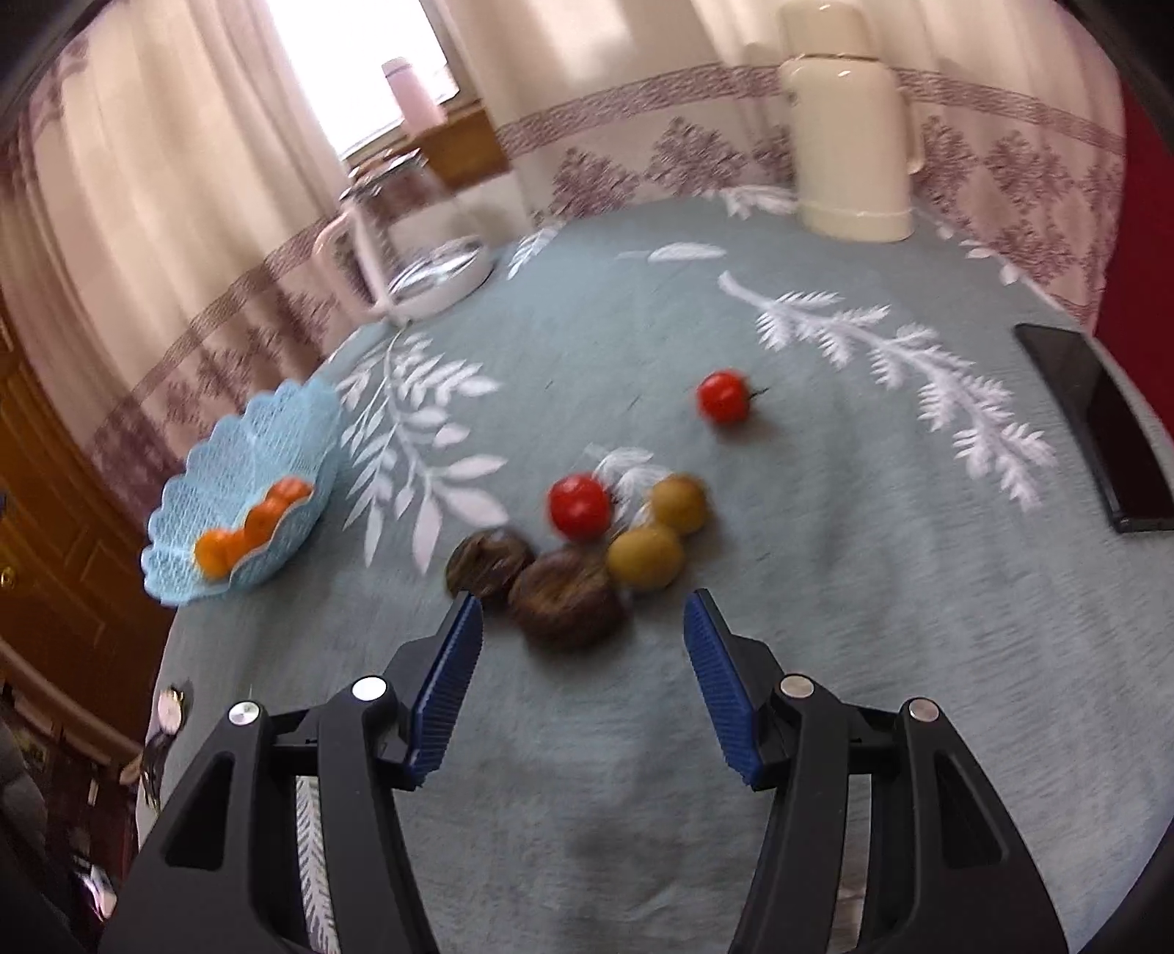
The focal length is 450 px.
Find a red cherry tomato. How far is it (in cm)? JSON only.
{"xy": [579, 505], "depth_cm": 19.0}
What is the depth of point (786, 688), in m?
0.071
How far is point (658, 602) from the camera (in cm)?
16.8
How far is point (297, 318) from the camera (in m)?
0.682
